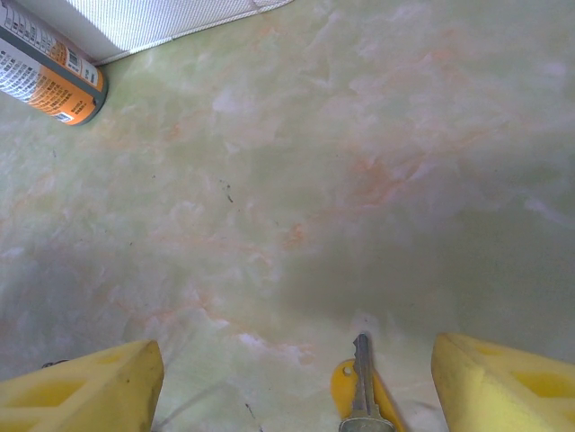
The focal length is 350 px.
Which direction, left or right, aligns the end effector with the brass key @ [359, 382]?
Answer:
right
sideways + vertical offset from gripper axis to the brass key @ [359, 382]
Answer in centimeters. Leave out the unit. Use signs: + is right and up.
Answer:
2.8, -5.6
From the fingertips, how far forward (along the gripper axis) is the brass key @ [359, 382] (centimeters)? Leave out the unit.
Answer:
3.7
